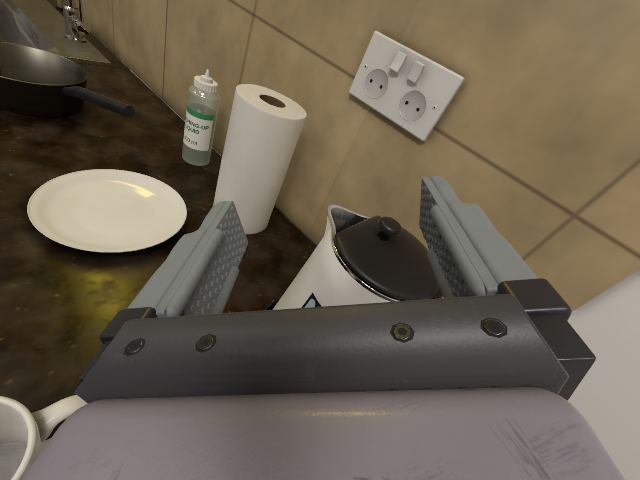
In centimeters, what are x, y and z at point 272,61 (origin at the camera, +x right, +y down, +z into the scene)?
(-8.8, -33.1, 53.5)

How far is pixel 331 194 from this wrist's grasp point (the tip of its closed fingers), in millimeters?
393

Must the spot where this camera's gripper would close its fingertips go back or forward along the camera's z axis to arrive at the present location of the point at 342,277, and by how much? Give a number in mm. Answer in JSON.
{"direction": "forward", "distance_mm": 103}

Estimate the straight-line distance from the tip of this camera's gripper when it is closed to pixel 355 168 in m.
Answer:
0.359

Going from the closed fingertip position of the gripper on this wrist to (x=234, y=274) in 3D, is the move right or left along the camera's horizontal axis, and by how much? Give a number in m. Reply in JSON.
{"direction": "left", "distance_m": 0.045}

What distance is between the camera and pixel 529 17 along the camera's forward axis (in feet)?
1.010

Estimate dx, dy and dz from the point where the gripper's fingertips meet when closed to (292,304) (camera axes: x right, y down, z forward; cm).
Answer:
(-3.4, 8.5, 16.2)

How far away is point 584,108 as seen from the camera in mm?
302

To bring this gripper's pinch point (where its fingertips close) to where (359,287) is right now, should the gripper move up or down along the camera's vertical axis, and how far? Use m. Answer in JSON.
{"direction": "down", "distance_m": 0.055}

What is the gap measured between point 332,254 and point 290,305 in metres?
0.090

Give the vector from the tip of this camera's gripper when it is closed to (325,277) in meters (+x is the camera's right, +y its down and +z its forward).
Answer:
(0.001, 0.049, 0.118)

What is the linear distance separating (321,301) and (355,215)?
10.7 cm

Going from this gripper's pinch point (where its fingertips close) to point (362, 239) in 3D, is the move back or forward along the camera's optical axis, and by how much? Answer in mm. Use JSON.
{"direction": "forward", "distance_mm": 119}

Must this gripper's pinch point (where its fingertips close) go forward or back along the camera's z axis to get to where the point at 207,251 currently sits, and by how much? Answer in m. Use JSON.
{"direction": "back", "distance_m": 0.037}

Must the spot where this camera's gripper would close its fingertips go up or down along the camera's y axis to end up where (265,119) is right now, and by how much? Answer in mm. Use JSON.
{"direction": "up", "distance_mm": 155}

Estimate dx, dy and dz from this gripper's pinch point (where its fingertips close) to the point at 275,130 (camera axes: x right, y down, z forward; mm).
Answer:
(-68, -144, 265)

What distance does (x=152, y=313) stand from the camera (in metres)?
0.090

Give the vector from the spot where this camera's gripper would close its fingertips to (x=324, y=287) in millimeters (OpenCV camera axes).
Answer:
(0, 59, 119)

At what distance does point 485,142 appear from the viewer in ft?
1.197

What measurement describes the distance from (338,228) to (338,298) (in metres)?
0.097
